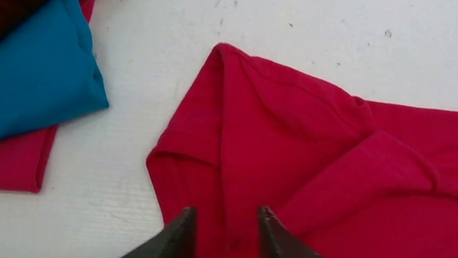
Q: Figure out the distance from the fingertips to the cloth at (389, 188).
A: 16.0 centimeters
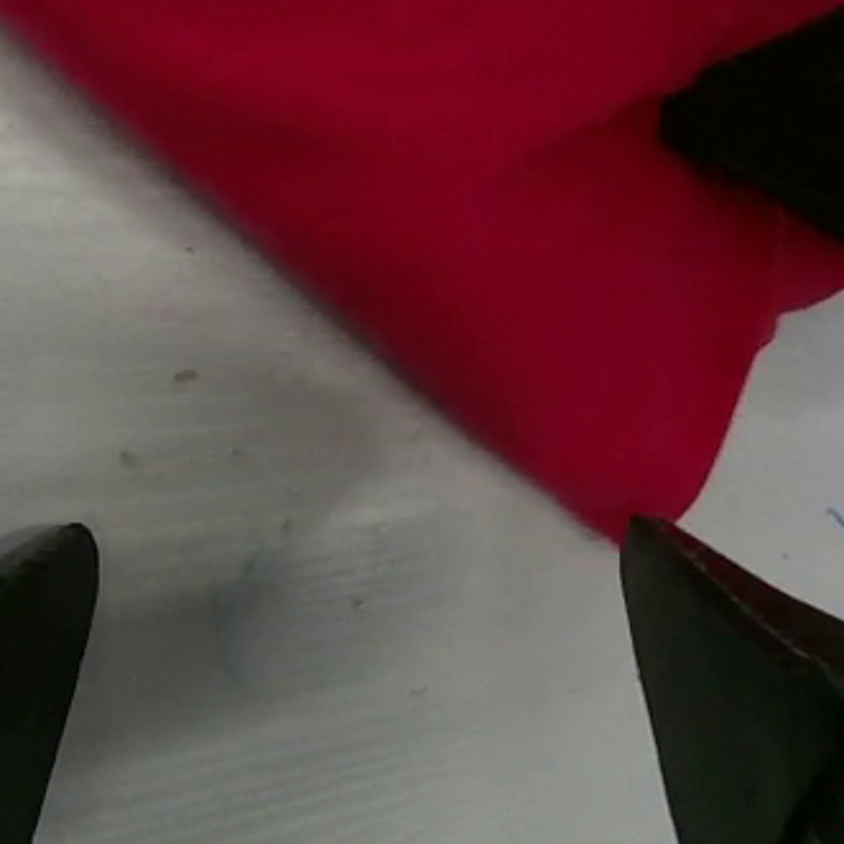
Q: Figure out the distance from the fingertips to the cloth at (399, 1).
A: 8.6 centimeters
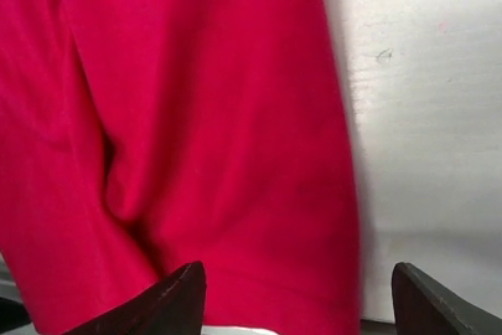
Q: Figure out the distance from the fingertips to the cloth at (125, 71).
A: 10.3 centimeters
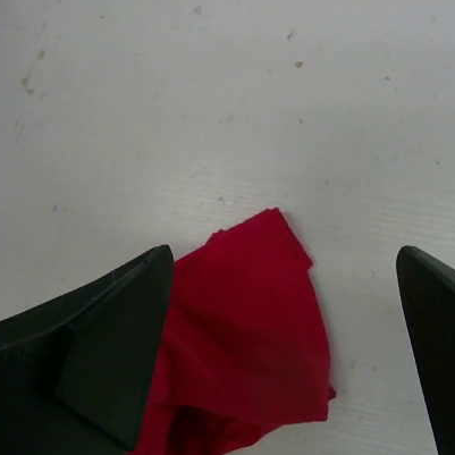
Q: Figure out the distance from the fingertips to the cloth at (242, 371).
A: 21.0 centimeters
